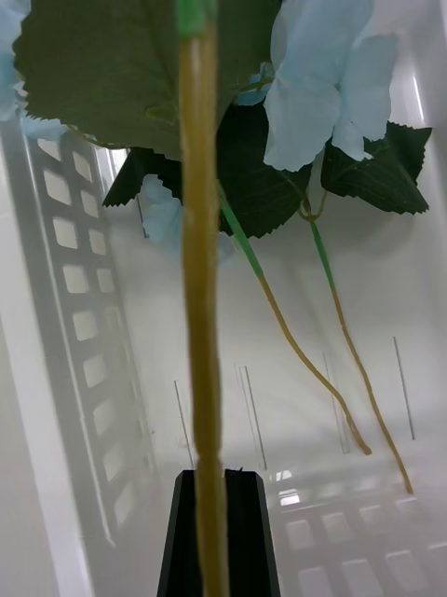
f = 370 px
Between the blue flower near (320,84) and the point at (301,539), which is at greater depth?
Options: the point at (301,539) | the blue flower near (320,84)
the point at (301,539)

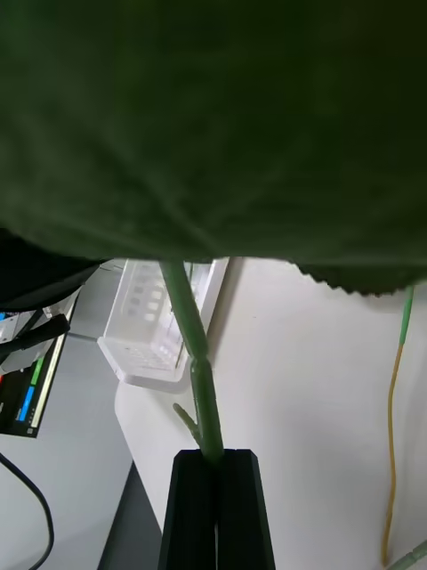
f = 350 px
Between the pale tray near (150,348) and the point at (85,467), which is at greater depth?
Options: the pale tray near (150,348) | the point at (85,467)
the point at (85,467)

